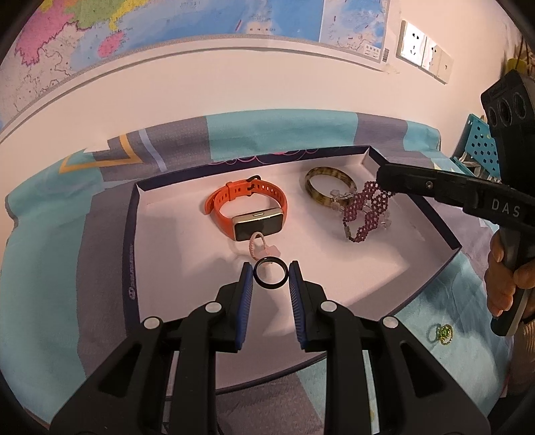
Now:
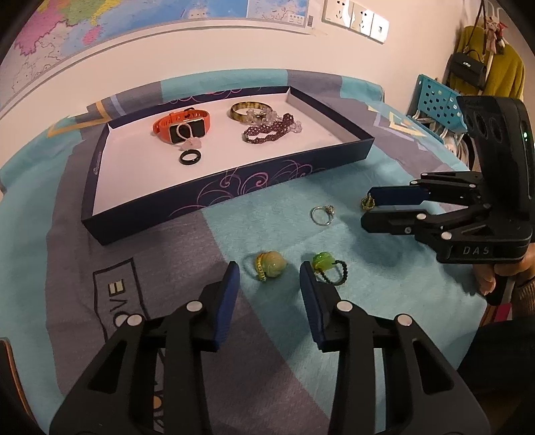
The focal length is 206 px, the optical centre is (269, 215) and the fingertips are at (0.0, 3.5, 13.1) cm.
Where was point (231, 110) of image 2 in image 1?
[307, 183]
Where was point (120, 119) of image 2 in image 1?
[155, 179]
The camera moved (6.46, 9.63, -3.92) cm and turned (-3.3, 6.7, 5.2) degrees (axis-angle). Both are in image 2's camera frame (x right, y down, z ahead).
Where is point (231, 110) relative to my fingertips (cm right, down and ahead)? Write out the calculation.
Match in image 1: (307, 183)
Lens distortion: too large to triangulate
Depth ≈ 25.3 cm
Right of the camera ≈ -5.1 cm
Down from the camera ≈ -14.4 cm
Offset = (right, down, depth) - fingertips = (-5.1, -14.4, 25.3) - (0.0, 3.5, 13.1) = (-5.1, -17.9, 12.2) cm
Between the fingers? no
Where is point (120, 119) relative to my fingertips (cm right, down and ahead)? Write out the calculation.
Match in image 1: (155, 179)
Lens distortion: too large to triangulate
Depth ≈ 20.1 cm
Right of the camera ≈ -20.0 cm
Down from the camera ≈ -13.0 cm
Offset = (right, down, depth) - fingertips = (-20.0, -13.0, 20.1) - (0.0, 3.5, 13.1) = (-20.0, -16.5, 7.0) cm
Between the fingers? no
